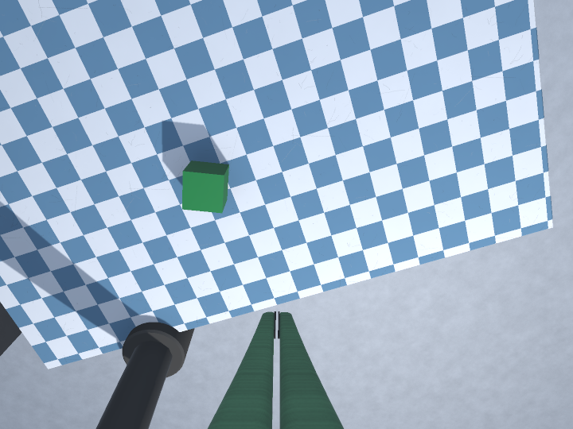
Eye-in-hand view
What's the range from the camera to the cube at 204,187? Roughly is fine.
18 in
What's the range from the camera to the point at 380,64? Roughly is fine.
18 in
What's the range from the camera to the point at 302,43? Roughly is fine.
18 in
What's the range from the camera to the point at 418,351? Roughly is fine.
69 in
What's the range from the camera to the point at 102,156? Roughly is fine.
19 in
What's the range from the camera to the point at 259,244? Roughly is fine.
21 in
